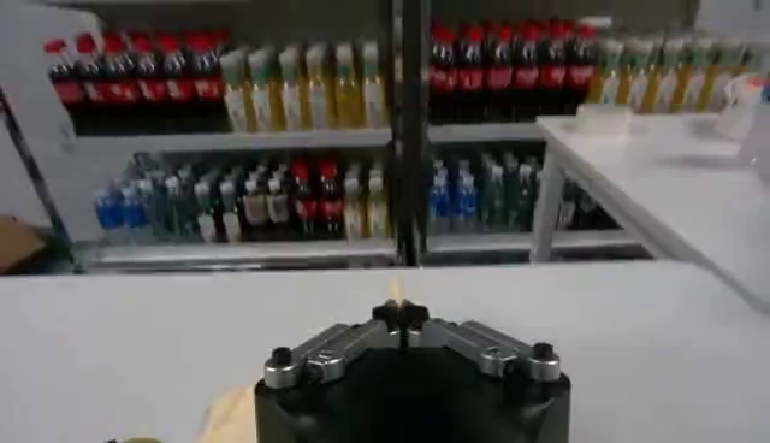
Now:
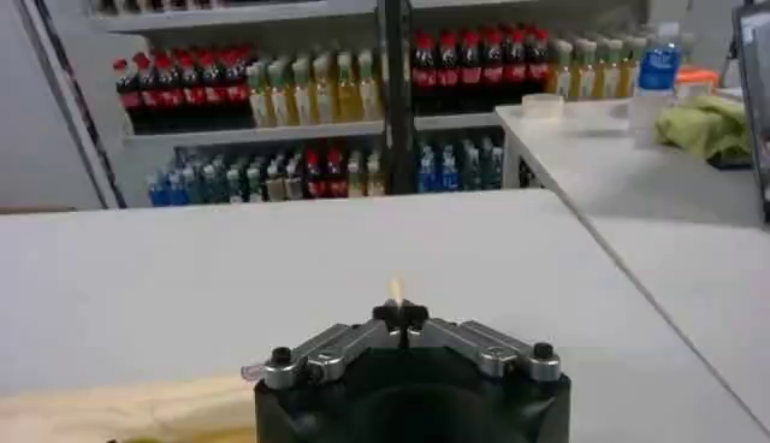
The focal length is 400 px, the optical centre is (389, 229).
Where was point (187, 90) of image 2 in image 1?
[143, 83]
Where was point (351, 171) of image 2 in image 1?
[349, 189]
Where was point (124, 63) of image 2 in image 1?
[61, 45]
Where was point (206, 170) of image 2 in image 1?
[169, 182]
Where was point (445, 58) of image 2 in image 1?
[469, 55]
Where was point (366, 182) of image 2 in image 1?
[366, 203]
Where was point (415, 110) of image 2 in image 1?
[429, 117]
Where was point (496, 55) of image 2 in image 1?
[531, 55]
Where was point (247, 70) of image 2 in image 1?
[221, 60]
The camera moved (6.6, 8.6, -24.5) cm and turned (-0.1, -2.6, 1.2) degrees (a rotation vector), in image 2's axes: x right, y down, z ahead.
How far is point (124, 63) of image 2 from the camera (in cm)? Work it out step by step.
Match in image 1: (61, 45)
Lens distortion: small
Without the rotation = (61, 45) rotated by (0.1, 2.6, -1.2) degrees = (86, 57)
Parallax in x = 86 − 124 = -38 px
Pixels from centre = 86 − 389 = -303 px
Depth = (focal length × move right − pixels from centre × move ahead) / parallax = (400 × 6.6 − (-303) × (-24.5)) / (-38) = (2640 − 7423.5) / (-38) = -4783.5 / (-38) = 125.9 cm
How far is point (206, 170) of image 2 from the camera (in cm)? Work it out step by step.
Match in image 1: (169, 182)
Lens distortion: small
Without the rotation = (169, 182) rotated by (0.1, 2.6, -1.2) degrees = (191, 187)
Parallax in y = 187 − 170 = 17 px
Pixels from centre = 187 − 229 = -42 px
Depth = (focal length × move down − pixels from centre × move ahead) / parallax = (400 × 8.6 − (-42) × (-24.5)) / 17 = (3440 − 1029) / 17 = 2411 / 17 = 141.8 cm
